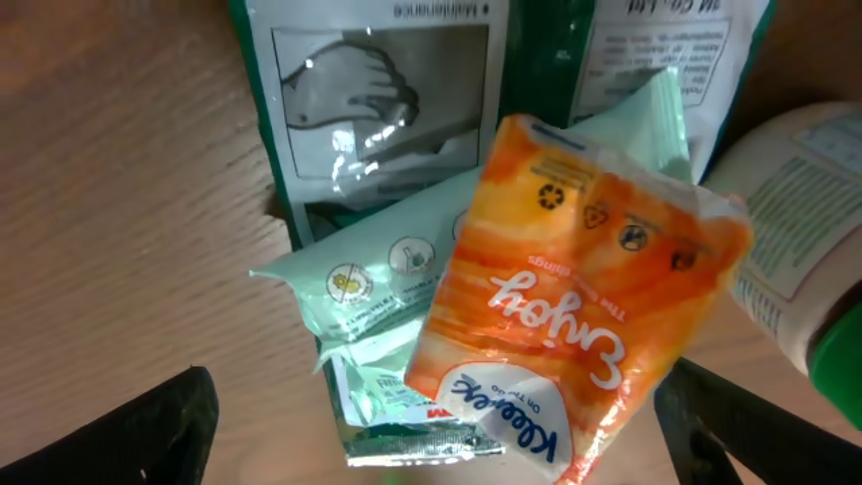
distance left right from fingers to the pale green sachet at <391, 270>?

Left 10 millimeters.

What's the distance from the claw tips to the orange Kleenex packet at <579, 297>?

40 millimeters.

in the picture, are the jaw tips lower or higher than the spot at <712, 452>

Higher.

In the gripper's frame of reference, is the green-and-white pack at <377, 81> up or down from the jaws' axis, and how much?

Up 62 millimeters.

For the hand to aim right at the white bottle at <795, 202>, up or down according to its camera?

Up.

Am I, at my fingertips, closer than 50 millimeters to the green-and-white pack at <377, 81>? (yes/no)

No.

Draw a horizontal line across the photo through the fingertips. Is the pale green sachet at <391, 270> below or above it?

Above.

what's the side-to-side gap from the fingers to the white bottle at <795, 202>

Right 96 millimeters.

